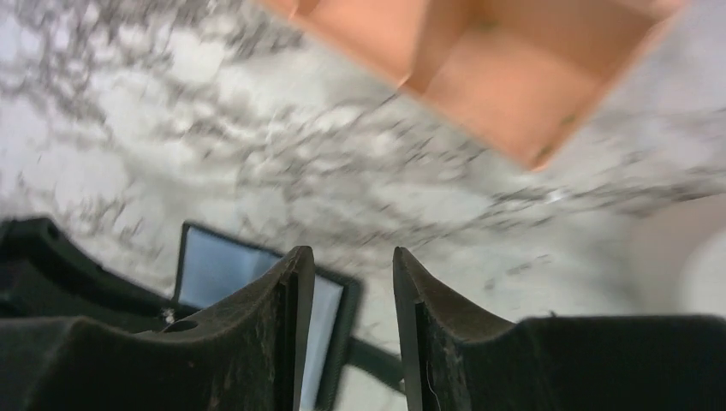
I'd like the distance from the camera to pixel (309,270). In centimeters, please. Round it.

13 centimetres

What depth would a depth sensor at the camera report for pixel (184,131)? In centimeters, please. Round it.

30 centimetres

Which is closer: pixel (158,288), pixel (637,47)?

Pixel (637,47)

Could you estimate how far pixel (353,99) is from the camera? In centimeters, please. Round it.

25 centimetres

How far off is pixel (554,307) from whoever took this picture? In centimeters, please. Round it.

22 centimetres

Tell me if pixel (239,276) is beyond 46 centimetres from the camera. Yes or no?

No

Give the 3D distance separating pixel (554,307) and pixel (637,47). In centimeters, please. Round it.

15 centimetres

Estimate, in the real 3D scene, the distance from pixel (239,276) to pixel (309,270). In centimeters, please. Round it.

17 centimetres

